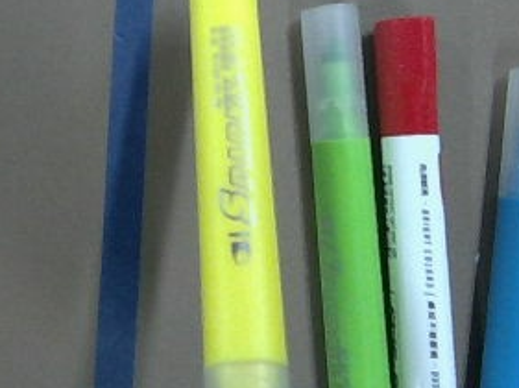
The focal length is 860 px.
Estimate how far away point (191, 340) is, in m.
0.223
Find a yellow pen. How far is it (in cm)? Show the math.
Position in the image: (246, 357)
Edges: (200, 238), (276, 234)
Span in the image = sqrt((276 - 200)^2 + (238 - 234)^2) = 76 px
True span: about 1.4 cm
Depth = focal length * true span / span in the image = 860 * 1.4 / 76 = 15.8 cm
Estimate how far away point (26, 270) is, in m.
0.220
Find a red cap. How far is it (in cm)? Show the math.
Position in the image: (405, 41)
Edges: (404, 17), (409, 133)
Span in the image = sqrt((409 - 404)^2 + (133 - 17)^2) = 116 px
True span: about 3.1 cm
Depth = focal length * true span / span in the image = 860 * 3.1 / 116 = 23.0 cm
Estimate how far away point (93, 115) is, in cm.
22.6
